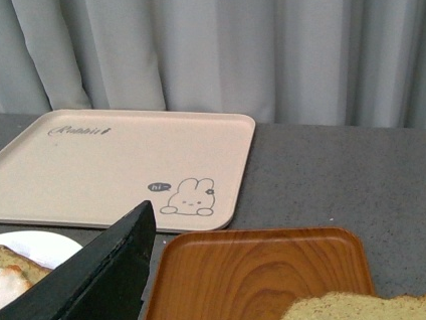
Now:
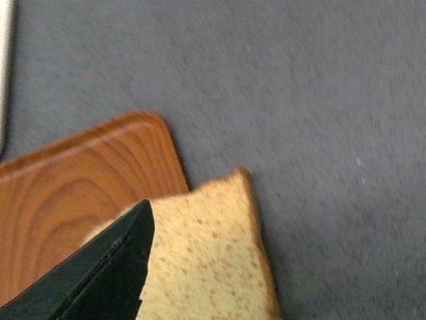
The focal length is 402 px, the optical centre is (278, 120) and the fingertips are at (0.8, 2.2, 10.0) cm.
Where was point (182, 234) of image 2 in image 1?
out of view
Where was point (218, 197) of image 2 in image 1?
[410, 310]
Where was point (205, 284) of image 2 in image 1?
out of view
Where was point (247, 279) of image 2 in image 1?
out of view
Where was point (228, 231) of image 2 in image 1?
out of view
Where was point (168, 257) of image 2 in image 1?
out of view
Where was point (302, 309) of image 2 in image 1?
out of view
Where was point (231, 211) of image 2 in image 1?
out of view
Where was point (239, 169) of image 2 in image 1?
out of view
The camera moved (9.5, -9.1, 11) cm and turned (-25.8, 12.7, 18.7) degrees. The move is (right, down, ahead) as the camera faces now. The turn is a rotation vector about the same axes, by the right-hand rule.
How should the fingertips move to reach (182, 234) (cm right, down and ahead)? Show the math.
Match in image 1: out of view, so can't triangulate
Depth ≈ 28.1 cm
Right of the camera ≈ -6.8 cm
Down from the camera ≈ 8.1 cm
Offset = (right, down, depth) - fingertips = (-6.8, 8.1, 28.1) - (0.8, 2.2, 10.0) = (-7.6, 5.9, 18.1) cm
Between the fingers? no
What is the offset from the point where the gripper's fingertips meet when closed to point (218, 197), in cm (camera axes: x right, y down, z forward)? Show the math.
Match in image 1: (410, 310)
Lens distortion: small
With the camera's turn undone = (410, 310) rotated by (25.8, -12.7, -18.7) degrees = (329, 83)
Disparity in y = 83 - 197 = -114 px
Pixels from centre = 83 - 120 = -37 px
Depth = (focal length × move down - pixels from centre × move ahead) / disparity = (402 × (-9.1) - (-37) × 11) / (-114) = (-3658.2 - (-407)) / (-114) = -3251.2 / (-114) = 28.5 cm
Right of the camera = (x - centre x) × depth / focal length = (218 - 278) × 28.5 / 402 = -4.3 cm
Down from the camera = (y - centre y) × depth / focal length = (197 - 120) × 28.5 / 402 = 5.5 cm
Offset = (right, down, depth) - fingertips = (-4.3, 5.5, 28.5) - (0.8, 2.2, 10.0) = (-5.1, 3.3, 18.5) cm
Between the fingers? no
